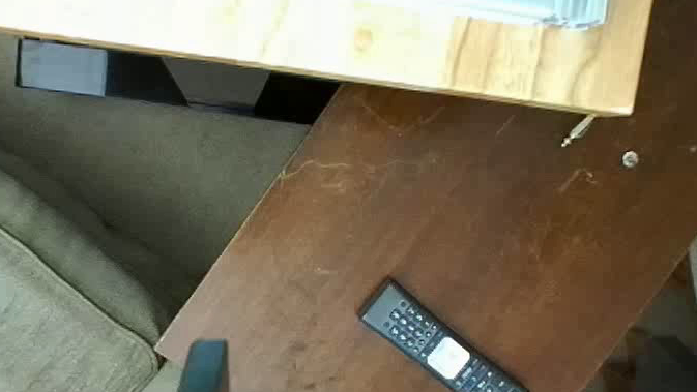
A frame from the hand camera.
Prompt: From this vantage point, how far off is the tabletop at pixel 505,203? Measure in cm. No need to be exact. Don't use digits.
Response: Seventy-seven centimetres

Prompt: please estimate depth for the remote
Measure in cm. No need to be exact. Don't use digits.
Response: Seventy-five centimetres

